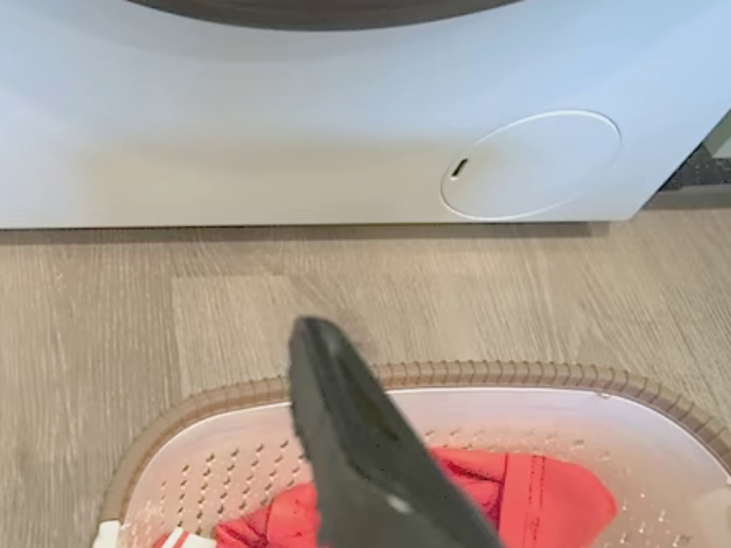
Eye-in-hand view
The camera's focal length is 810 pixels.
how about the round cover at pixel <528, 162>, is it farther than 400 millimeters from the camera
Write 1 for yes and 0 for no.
1
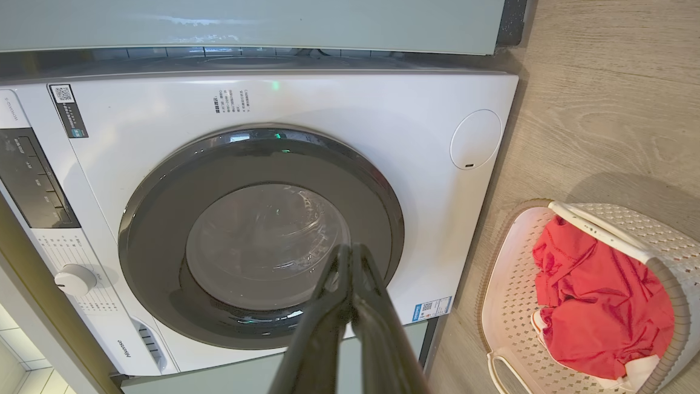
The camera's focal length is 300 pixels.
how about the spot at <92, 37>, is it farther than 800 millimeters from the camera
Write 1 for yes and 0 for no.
0
